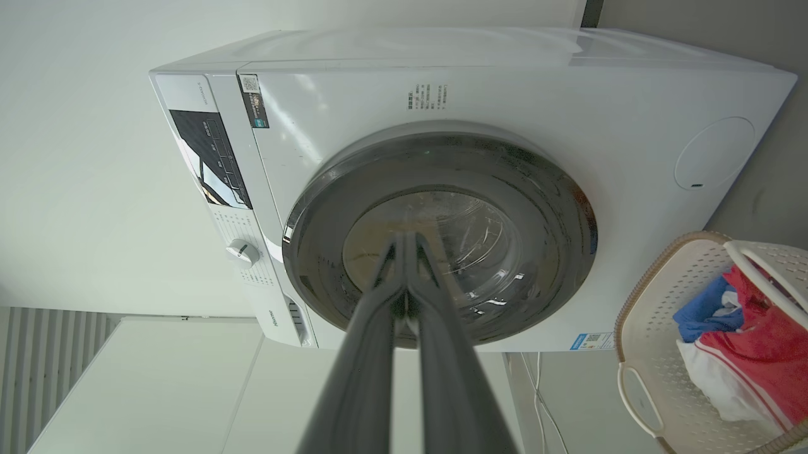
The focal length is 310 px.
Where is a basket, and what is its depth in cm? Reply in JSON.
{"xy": [689, 429], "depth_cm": 43.2}
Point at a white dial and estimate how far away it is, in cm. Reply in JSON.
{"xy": [242, 253], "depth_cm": 54.1}
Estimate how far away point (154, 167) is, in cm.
109.4
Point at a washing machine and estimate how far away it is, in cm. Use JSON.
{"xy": [467, 122], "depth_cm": 39.2}
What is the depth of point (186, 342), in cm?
152.9
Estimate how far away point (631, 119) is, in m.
0.39
